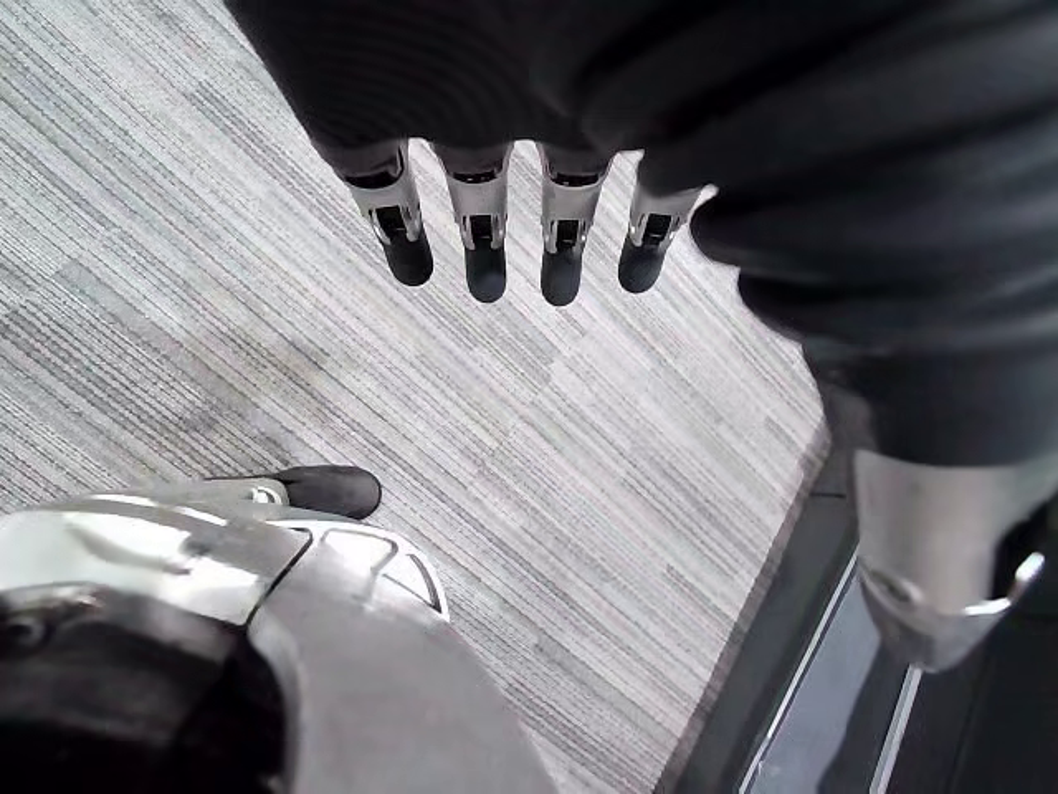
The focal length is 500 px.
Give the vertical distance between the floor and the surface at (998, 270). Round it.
Approximately 23 in.
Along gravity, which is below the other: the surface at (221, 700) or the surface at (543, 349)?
The surface at (543, 349).
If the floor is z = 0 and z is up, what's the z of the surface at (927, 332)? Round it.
Approximately 23 in.
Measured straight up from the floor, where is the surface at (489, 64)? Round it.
Approximately 22 in.
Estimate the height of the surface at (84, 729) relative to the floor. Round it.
Approximately 19 in.
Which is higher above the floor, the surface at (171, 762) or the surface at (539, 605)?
The surface at (171, 762).
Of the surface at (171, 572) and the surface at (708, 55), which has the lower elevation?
The surface at (171, 572).
